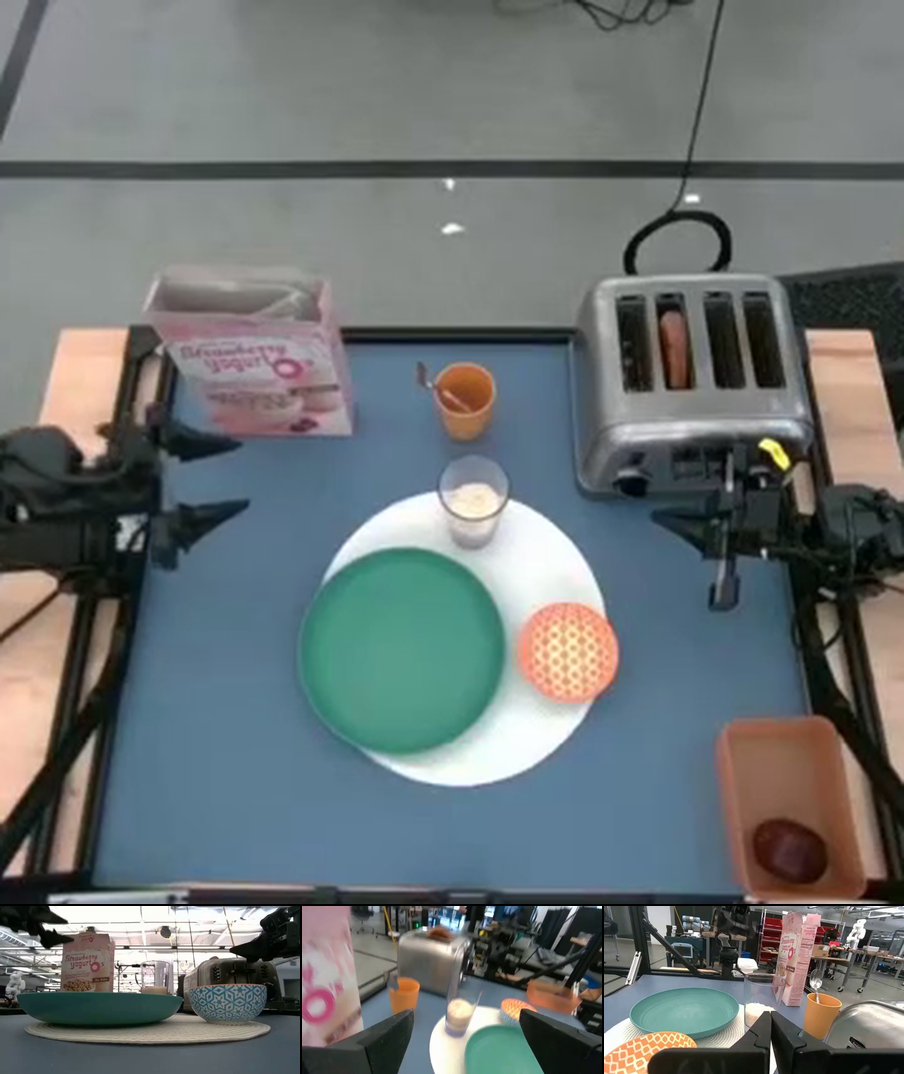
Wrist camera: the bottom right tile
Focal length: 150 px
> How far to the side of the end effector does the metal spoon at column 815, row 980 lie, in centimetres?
14.7 cm right
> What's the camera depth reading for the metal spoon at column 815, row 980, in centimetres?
38.4 cm
